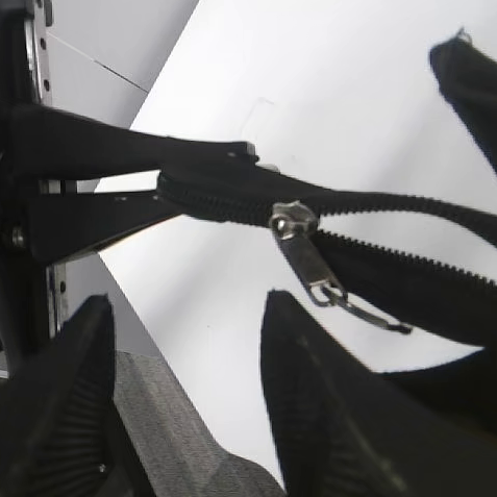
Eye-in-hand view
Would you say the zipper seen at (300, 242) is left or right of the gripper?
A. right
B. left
A. right
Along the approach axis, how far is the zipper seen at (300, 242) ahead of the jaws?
0.013 meters.
